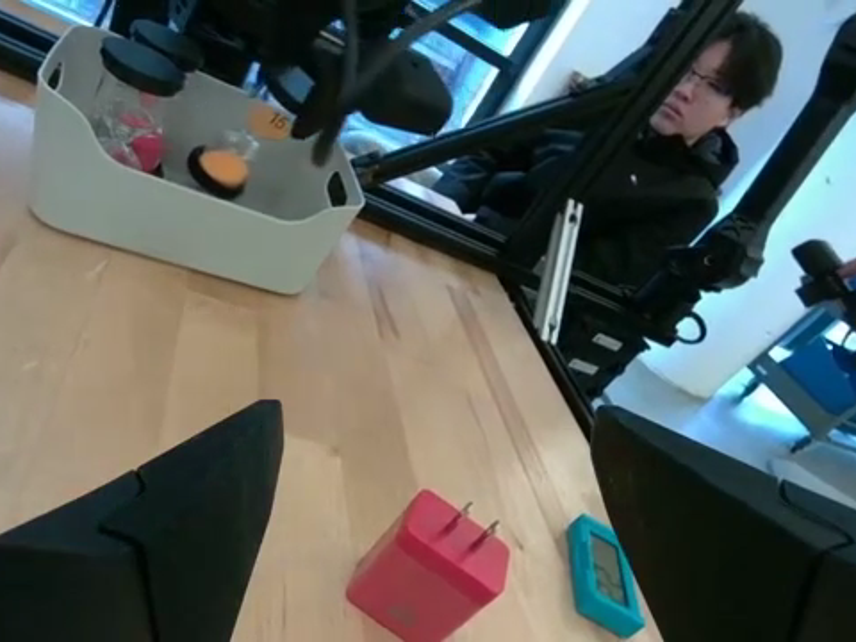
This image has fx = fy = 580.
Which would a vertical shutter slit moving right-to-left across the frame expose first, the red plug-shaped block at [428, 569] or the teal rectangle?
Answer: the teal rectangle
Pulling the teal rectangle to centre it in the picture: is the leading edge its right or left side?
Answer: left
